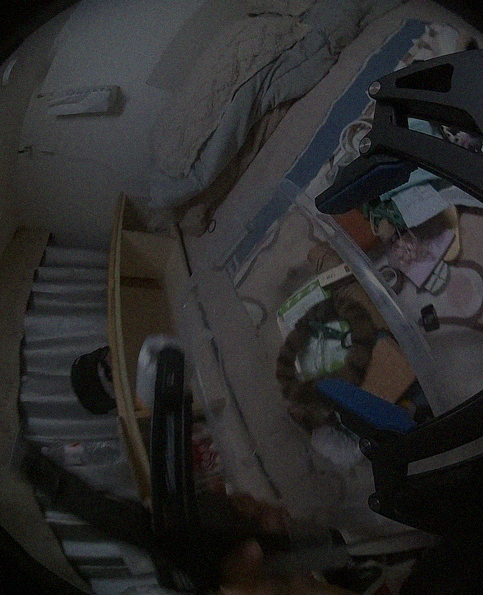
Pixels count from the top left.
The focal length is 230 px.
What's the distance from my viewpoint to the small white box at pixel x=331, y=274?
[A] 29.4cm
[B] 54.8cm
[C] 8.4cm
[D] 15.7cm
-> [A] 29.4cm
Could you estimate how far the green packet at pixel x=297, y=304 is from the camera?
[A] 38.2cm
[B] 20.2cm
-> [A] 38.2cm
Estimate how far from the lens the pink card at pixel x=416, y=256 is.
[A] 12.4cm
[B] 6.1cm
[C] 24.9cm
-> [C] 24.9cm
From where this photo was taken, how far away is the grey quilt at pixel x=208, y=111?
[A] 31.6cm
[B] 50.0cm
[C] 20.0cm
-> [B] 50.0cm
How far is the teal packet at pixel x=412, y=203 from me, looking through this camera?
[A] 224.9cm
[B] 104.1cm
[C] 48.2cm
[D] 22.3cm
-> [D] 22.3cm
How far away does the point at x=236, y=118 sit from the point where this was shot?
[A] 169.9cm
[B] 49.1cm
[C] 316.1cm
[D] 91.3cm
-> [B] 49.1cm
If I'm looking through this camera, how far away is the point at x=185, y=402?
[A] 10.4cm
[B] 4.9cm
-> [A] 10.4cm
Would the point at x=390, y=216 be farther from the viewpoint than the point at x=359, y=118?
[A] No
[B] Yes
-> [A] No
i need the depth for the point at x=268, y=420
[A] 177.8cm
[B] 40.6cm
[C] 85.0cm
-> [B] 40.6cm
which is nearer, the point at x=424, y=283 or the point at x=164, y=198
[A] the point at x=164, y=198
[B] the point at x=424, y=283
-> [B] the point at x=424, y=283
